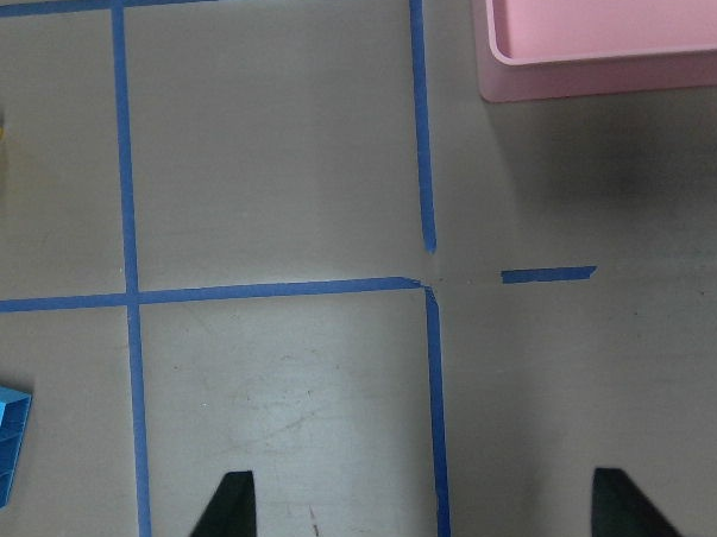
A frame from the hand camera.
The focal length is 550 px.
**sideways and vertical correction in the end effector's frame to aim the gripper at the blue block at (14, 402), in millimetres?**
308 millimetres left, 72 millimetres down.

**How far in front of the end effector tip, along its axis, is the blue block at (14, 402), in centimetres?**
~26.8 centimetres.

